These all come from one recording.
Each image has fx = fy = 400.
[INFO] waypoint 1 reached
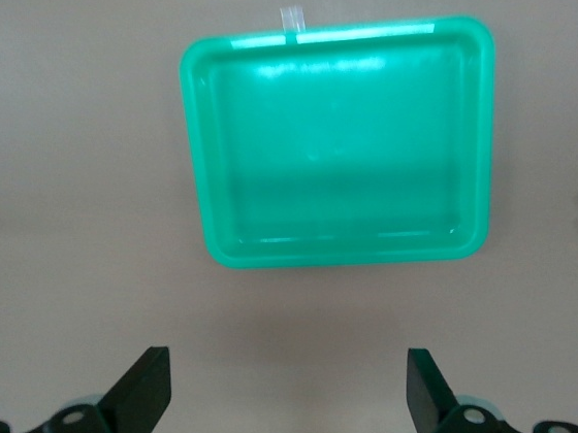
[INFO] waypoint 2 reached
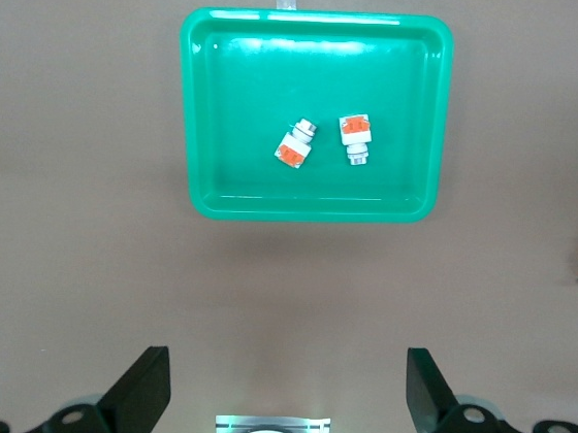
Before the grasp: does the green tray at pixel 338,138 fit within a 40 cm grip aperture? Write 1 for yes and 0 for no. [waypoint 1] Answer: 1
